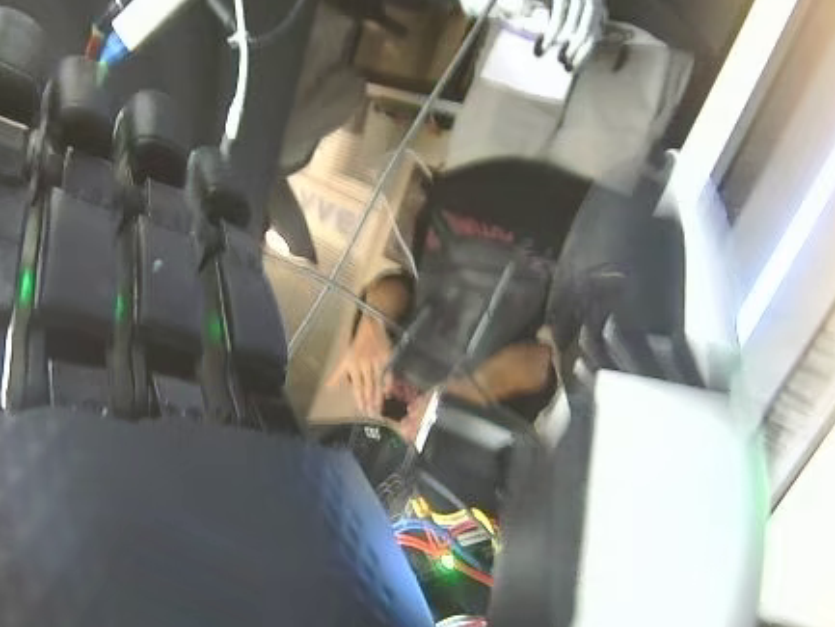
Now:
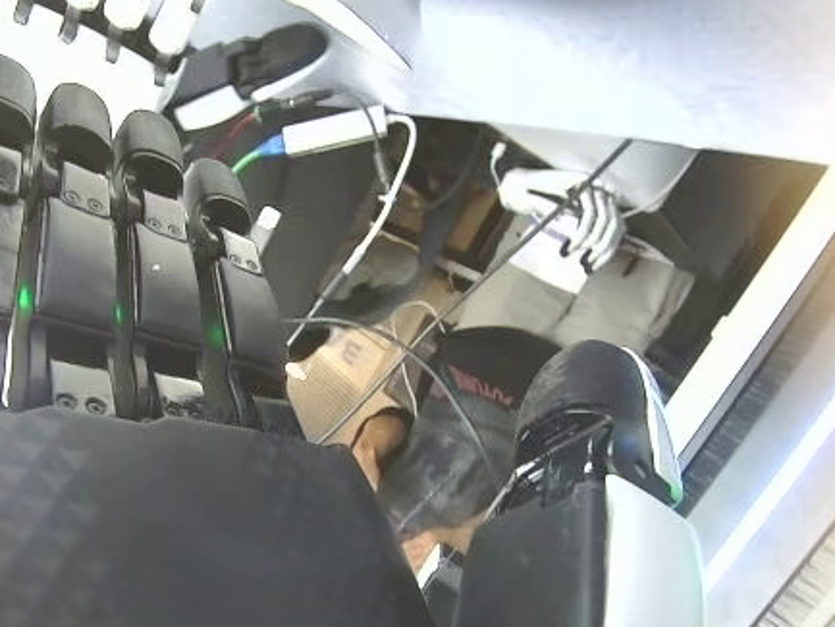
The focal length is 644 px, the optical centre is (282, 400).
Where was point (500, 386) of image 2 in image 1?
[499, 223]
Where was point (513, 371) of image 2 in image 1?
[512, 204]
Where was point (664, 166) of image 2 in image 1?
out of view
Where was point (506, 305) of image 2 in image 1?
[492, 132]
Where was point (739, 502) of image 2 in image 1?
[743, 279]
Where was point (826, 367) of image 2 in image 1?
[829, 103]
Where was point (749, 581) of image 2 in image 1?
[760, 364]
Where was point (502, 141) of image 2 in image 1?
out of view
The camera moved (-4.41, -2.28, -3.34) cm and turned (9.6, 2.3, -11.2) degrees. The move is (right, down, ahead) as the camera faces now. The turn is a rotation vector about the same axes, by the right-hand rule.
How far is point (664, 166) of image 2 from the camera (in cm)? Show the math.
In image 1: out of view, so can't triangulate
Depth ≈ 81.7 cm
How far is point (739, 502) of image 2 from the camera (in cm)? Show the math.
In image 1: (743, 279)
Lens distortion: too large to triangulate
Depth ≈ 42.3 cm
